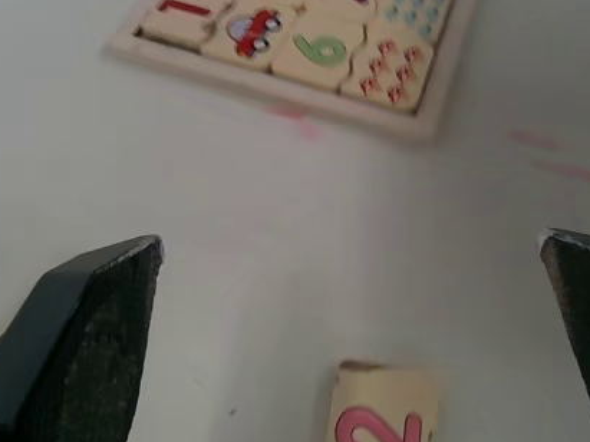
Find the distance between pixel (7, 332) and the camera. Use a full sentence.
Seen from the camera, pixel (7, 332) lies at a depth of 65 millimeters.
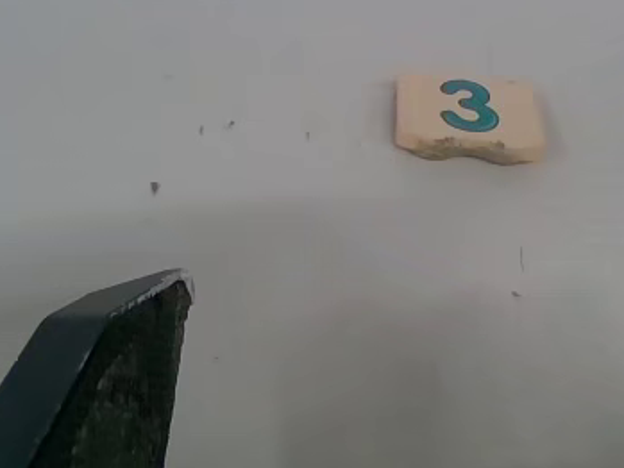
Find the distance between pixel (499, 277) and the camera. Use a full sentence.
Seen from the camera, pixel (499, 277) lies at a depth of 137 millimeters.
